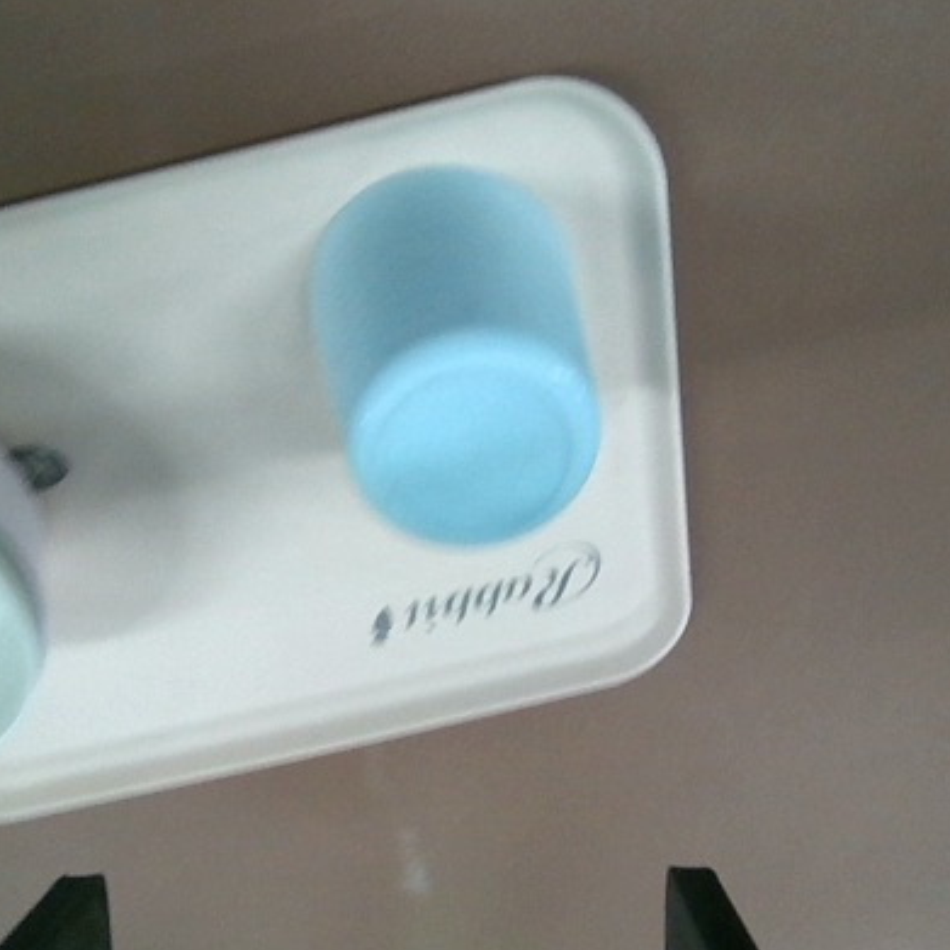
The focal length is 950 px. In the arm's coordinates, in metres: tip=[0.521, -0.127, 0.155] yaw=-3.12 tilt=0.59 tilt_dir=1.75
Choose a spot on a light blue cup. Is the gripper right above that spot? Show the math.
Light blue cup: pixel (440, 285)
Going straight down, the gripper lands at: (358, 408)
Offset right in the image: about 0.020 m
Offset up in the image: about 0.066 m
Image right, in the arm's axes = (cos(yaw), sin(yaw)) = (cos(-3.12), sin(-3.12)) = (-1.000, -0.022)
Image up, in the arm's axes = (-sin(yaw), cos(yaw)) = (0.022, -1.000)
Move = offset right * image right + offset up * image up = 0.020 * (-1.000, -0.022) + 0.066 * (0.022, -1.000) = (-0.019, -0.066) m
Target = tip + move = (0.521, -0.127) + (-0.019, -0.066) = (0.502, -0.193) m
Length of the move = sqrt((-0.019)^2 + (-0.066)^2) = 0.069 m
Lined up (within 0.02 m)? 0.069 >= 0.02, so no
